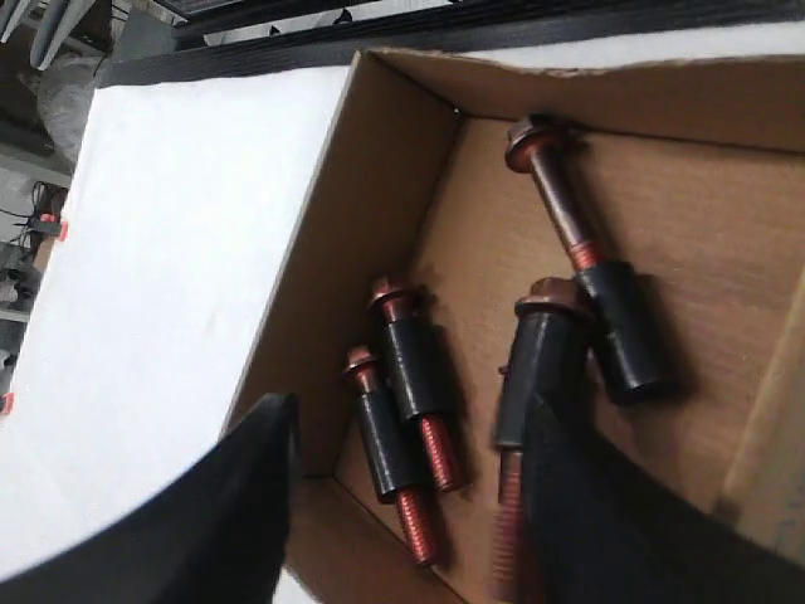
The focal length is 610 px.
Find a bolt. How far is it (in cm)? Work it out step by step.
Location: (537, 137)
Edge pixels: (531, 116), (566, 252)
Span in pixels = sqrt((566 - 531)**2 + (252 - 116)**2) = 140 px
Real span ~ 4.2 cm
Depth = focal length * real span / span in pixels = 610 * 4.2 / 140 = 18.3 cm
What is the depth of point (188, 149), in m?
0.410
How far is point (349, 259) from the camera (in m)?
0.211
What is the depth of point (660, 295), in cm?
16.1
